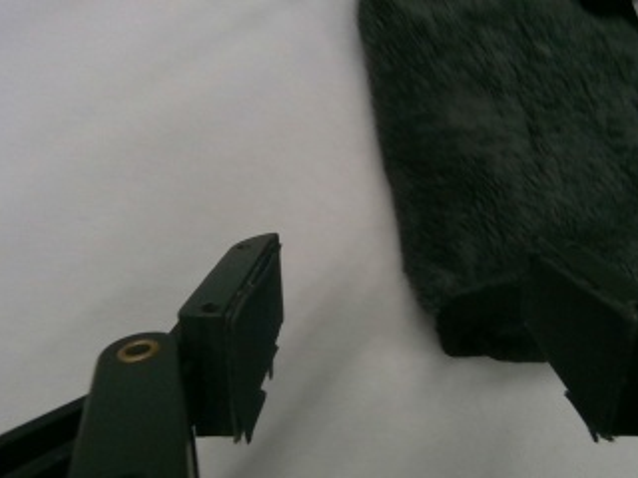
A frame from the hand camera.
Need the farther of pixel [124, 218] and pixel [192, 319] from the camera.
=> The more distant is pixel [124, 218].
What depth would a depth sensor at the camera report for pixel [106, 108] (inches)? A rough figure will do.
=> 7 inches or so.
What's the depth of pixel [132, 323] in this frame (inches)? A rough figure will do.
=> Estimated at 6 inches.
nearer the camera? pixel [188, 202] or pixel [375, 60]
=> Pixel [188, 202], by the look of it.
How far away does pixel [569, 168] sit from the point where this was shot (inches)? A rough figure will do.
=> Maybe 7 inches.
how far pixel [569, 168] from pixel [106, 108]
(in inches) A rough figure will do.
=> 8 inches or so.
